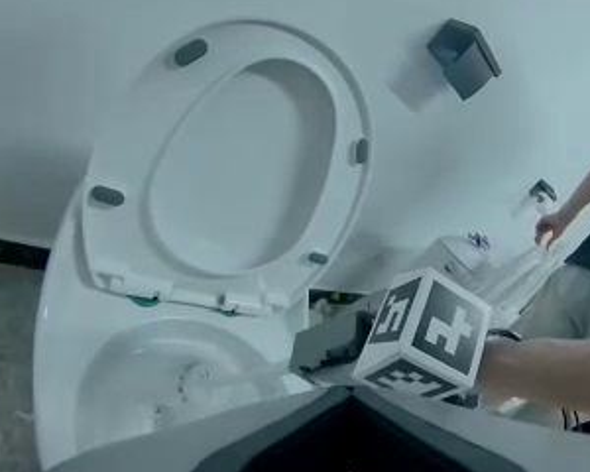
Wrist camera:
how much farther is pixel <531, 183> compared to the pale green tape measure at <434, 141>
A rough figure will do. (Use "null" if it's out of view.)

null

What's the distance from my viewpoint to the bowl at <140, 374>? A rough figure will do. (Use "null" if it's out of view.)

45 centimeters.

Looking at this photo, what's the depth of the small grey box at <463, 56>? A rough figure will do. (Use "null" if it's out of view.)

57 centimeters.

